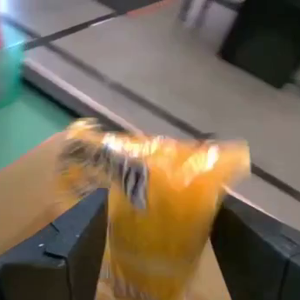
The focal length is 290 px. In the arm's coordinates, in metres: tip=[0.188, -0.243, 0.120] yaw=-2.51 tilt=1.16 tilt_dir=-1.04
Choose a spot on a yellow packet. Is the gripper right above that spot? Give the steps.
Yellow packet: pixel (159, 217)
Where the gripper would land: (164, 205)
Gap right in the picture: about -0.007 m
Gap up in the picture: about -0.017 m
Picture right, in the arm's axes = (cos(yaw), sin(yaw)) = (cos(-2.51), sin(-2.51)) = (-0.807, -0.590)
Picture up, in the arm's axes = (-sin(yaw), cos(yaw)) = (0.590, -0.807)
Move = gap right * picture right + gap up * picture up = -0.007 * (-0.807, -0.590) + (-0.017) * (0.590, -0.807) = (-0.004, 0.018) m
Target = tip + move = (0.188, -0.243) + (-0.004, 0.018) = (0.184, -0.225) m
Distance to move = sqrt((-0.004)^2 + 0.018^2) = 0.018 m
Lined up (within 0.02 m)? 0.018 < 0.02, so yes
